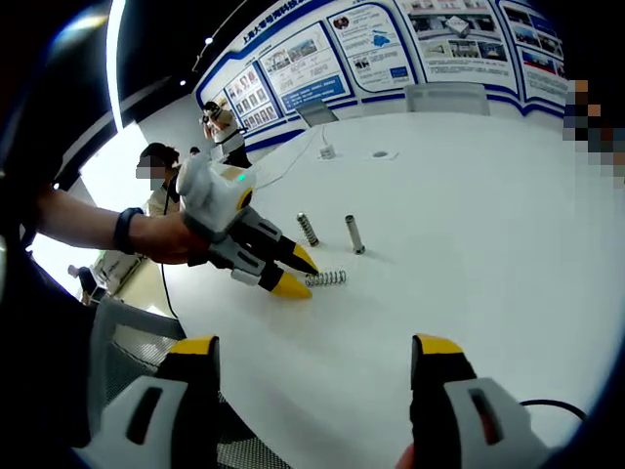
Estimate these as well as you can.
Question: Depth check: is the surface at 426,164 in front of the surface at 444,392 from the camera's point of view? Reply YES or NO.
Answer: NO

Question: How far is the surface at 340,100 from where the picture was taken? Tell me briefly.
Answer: Estimated at 77.9 inches.

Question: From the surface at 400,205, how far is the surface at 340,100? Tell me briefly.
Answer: Close to 91.1 inches.

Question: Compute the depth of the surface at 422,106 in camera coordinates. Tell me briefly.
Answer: About 29.3 inches from the camera.

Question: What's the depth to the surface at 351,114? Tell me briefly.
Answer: 81.2 inches.

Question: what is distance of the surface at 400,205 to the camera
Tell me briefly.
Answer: 12.4 inches.

